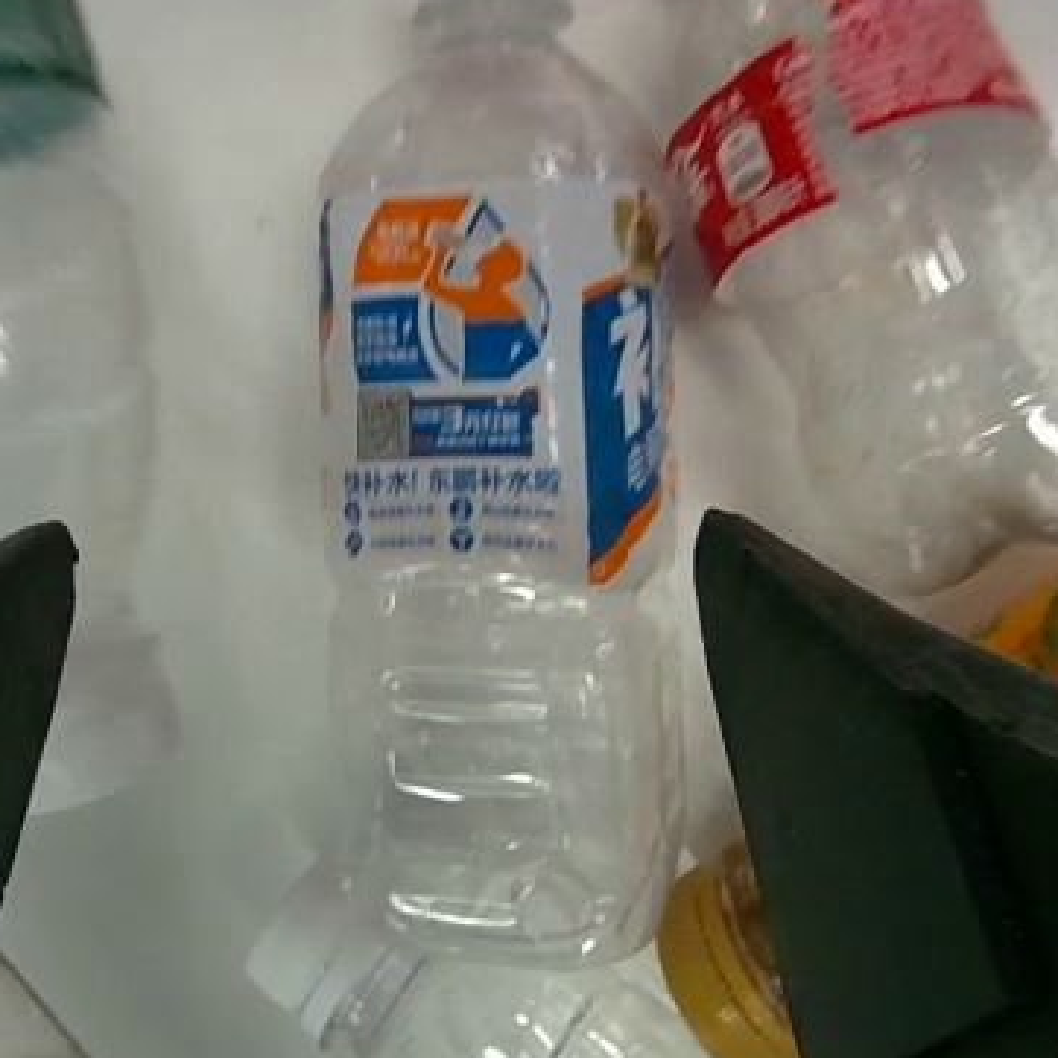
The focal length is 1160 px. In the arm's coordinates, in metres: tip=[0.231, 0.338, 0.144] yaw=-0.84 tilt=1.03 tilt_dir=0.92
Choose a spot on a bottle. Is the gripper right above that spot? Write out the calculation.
Bottle: pixel (875, 182)
Where the gripper would land: (492, 542)
Gap right in the picture ≈ 0.067 m
Gap up in the picture ≈ 0.058 m
Picture right, in the arm's axes = (cos(yaw), sin(yaw)) = (cos(-0.84), sin(-0.84)) = (0.667, -0.745)
Picture up, in the arm's axes = (-sin(yaw), cos(yaw)) = (0.745, 0.667)
Move = gap right × picture right + gap up × picture up = 0.067 × (0.667, -0.745) + 0.058 × (0.745, 0.667) = (0.088, -0.011) m
New position = tip + move = (0.231, 0.338) + (0.088, -0.011) = (0.319, 0.327) m
Distance to move = √(0.088² + (-0.011)²) = 0.089 m
Lined up (within 0.02 m)? 0.089 ≥ 0.02, so no
